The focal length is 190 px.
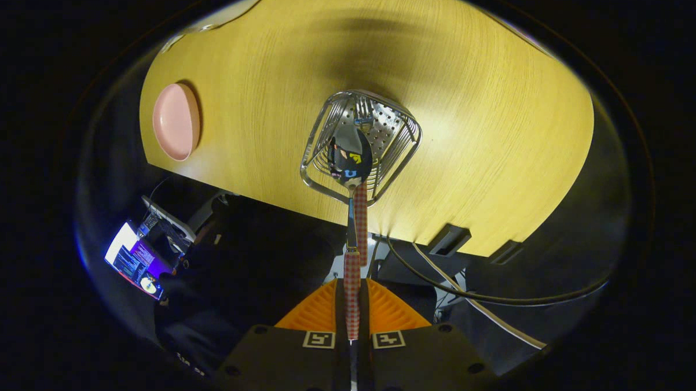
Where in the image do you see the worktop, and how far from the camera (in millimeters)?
(477, 124), 166 millimeters

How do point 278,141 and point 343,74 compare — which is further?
point 278,141

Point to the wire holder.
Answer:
(384, 136)

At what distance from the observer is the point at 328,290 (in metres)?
0.11

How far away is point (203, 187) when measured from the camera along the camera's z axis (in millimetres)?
1080

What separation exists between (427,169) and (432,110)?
0.09 m

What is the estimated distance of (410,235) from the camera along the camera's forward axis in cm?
31.6

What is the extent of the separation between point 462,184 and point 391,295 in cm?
20.0

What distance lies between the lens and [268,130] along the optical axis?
24.5 cm

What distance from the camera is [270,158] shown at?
0.28 meters

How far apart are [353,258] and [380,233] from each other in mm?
204

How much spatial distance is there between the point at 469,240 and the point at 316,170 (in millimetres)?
304

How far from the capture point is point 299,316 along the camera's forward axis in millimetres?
79

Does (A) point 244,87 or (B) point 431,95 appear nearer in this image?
(B) point 431,95

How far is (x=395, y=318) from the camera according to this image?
0.252ft

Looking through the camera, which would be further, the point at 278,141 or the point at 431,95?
the point at 278,141

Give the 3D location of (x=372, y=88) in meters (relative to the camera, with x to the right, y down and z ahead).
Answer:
(0.025, -0.139, 0.179)

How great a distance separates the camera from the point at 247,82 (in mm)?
198

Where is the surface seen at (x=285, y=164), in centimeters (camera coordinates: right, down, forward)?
(-9.5, -5.5, 27.7)
